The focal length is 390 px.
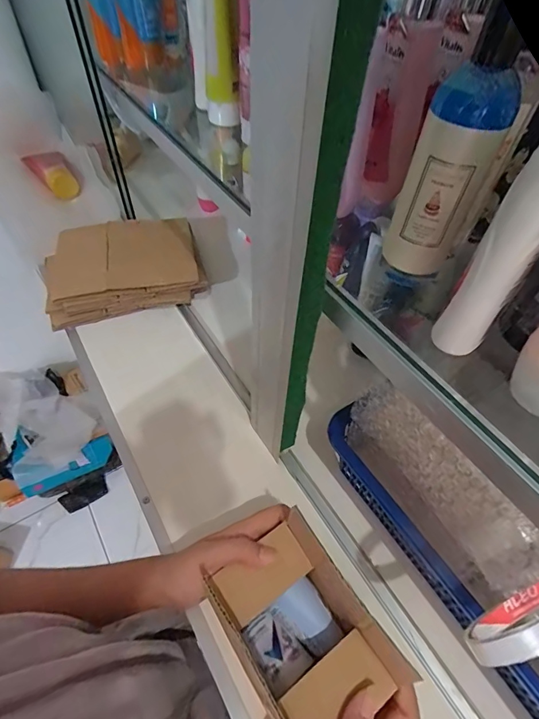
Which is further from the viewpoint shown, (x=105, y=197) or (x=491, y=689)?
(x=105, y=197)

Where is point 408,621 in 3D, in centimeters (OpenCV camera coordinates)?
(13.0, 24.5, 36.1)

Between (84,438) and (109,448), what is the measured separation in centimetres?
9.3

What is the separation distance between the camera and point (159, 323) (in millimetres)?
755

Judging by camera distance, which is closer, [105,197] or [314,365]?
[314,365]

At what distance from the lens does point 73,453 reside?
4.360 feet

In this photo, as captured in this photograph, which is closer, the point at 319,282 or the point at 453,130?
the point at 453,130

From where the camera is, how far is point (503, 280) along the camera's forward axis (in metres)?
0.179

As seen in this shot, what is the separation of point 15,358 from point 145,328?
90.3 centimetres

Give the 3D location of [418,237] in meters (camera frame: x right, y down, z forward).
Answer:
(0.090, -0.073, 0.231)

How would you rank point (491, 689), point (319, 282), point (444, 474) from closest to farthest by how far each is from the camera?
point (319, 282)
point (444, 474)
point (491, 689)

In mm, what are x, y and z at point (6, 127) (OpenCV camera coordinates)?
(-458, -405, 671)

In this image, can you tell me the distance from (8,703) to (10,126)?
2.688 feet

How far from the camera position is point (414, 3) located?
247mm

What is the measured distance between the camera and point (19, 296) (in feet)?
3.705

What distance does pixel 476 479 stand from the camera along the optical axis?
26.6 centimetres

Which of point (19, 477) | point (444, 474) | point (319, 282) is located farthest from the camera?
point (19, 477)

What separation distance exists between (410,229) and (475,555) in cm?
24.0

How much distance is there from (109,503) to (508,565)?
55.80 inches

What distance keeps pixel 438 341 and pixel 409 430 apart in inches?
4.08

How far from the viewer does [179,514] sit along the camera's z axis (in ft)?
1.345

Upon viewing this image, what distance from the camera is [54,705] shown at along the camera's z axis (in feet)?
0.694

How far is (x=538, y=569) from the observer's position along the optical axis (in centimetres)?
24.3
